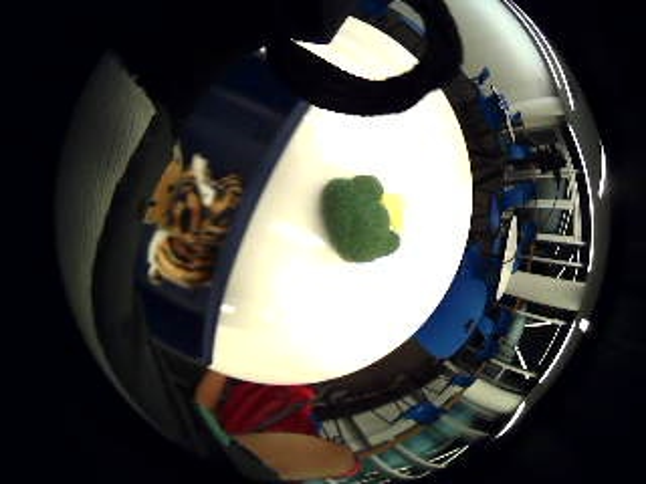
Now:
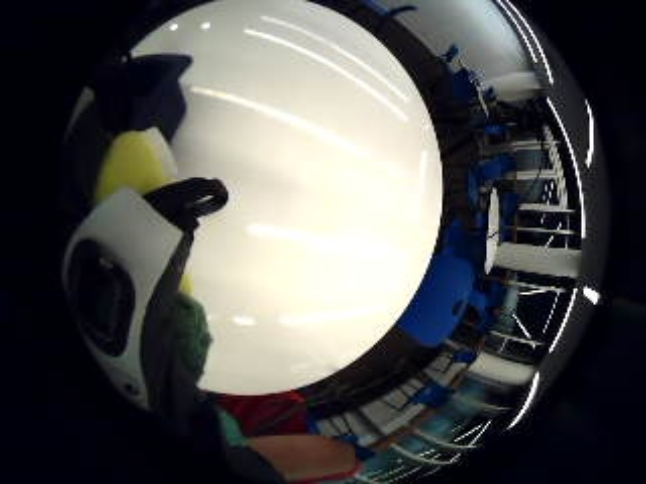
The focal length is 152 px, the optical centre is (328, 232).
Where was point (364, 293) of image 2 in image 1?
[402, 301]
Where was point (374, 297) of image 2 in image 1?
[408, 305]
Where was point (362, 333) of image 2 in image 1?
[391, 338]
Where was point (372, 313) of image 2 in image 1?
[403, 320]
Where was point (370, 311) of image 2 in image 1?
[402, 318]
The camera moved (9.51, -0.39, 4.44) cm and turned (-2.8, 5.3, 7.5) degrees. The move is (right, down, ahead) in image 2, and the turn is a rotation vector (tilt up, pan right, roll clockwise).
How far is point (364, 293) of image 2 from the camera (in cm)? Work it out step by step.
Match in image 1: (402, 301)
Lens distortion: too large to triangulate
Depth by eye ≈ 32.8 cm
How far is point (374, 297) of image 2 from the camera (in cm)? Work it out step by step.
Match in image 1: (408, 305)
Lens distortion: too large to triangulate
Depth by eye ≈ 34.2 cm
